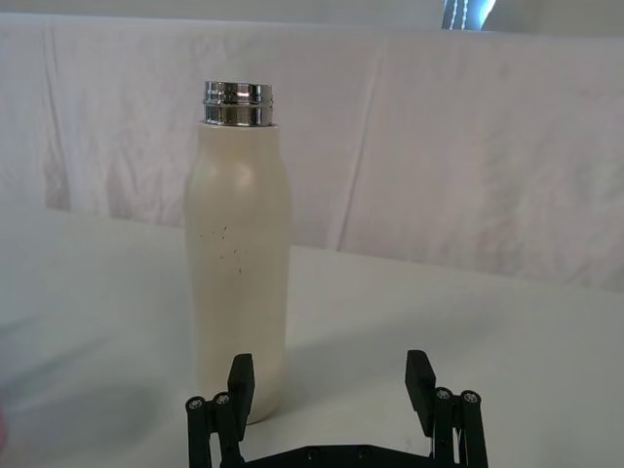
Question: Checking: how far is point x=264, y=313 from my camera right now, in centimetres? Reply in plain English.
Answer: 25.1 cm.

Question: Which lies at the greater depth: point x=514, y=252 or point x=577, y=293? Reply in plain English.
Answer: Point x=514, y=252 is more distant.

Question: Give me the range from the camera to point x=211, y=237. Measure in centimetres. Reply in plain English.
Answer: It's about 22.4 cm away.

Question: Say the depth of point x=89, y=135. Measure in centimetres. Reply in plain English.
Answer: 66.9 cm.

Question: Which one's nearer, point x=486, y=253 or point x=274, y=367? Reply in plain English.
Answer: Point x=274, y=367 is nearer the lens.

